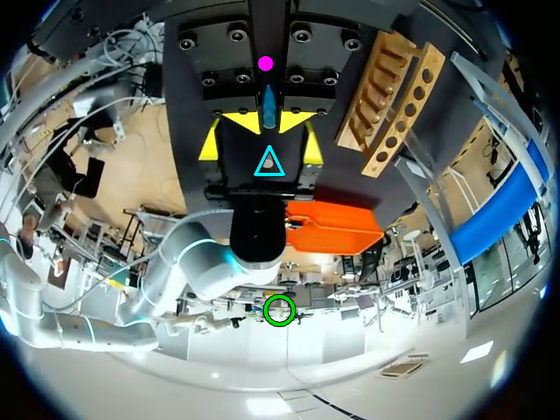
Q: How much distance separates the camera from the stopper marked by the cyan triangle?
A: around 1.1 feet
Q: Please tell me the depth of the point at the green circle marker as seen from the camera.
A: around 11.9 feet
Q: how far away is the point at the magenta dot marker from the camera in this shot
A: around 0.7 feet
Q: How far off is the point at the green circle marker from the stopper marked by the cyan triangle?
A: around 13.7 feet
